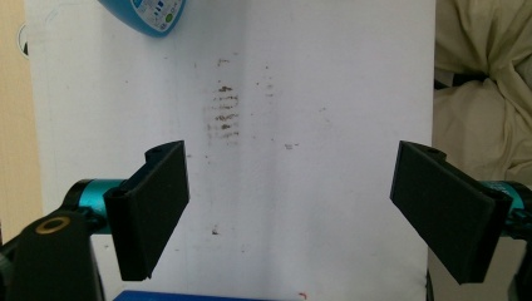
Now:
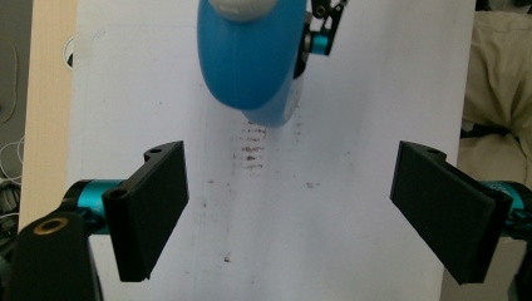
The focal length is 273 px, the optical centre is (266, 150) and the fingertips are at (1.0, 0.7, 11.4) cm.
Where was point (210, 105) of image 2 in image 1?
[177, 78]
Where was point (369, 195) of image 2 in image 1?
[350, 149]
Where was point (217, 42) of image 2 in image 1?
out of view
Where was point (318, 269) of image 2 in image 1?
[306, 229]
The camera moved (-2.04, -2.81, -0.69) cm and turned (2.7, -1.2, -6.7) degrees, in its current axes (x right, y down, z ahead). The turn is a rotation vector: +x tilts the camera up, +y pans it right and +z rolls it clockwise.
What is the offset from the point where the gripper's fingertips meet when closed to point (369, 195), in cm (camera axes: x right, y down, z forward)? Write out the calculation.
Match in image 1: (350, 149)
Lens distortion: small
With the camera's turn undone = (350, 149) rotated by (-2.7, 1.2, 6.7) degrees = (355, 172)
Shift in y = 172 - 195 = -23 px
Pixels from centre = 172 - 150 = 22 px
Depth = (focal length · move down - pixels from centre · move ahead) / shift = (273 · (-2.81) - 22 · (-0.69)) / (-23) = (-767.13 - (-15.18)) / (-23) = -751.95 / (-23) = 32.7 cm
Right of the camera = (x - centre x) · depth / focal length = (369 - 266) · 32.7 / 273 = 12.3 cm
Down from the camera = (y - centre y) · depth / focal length = (195 - 150) · 32.7 / 273 = 5.4 cm
Offset = (right, down, depth) - fingertips = (12.3, 5.4, 32.7) - (1.0, 0.7, 11.4) = (11.3, 4.7, 21.3) cm
Would the fingertips close on that exact spot? no
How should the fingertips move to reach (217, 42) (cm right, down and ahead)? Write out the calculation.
Match in image 1: out of view, so can't triangulate
Depth ≈ 12.2 cm
Right of the camera = (x - centre x) · depth / focal length = (217 - 266) · 12.2 / 273 = -2.2 cm
Down from the camera = (y - centre y) · depth / focal length = (42 - 150) · 12.2 / 273 = -4.8 cm
Offset = (right, down, depth) - fingertips = (-2.2, -4.8, 12.2) - (1.0, 0.7, 11.4) = (-3.2, -5.5, 0.8) cm
Would the fingertips close on that exact spot? no
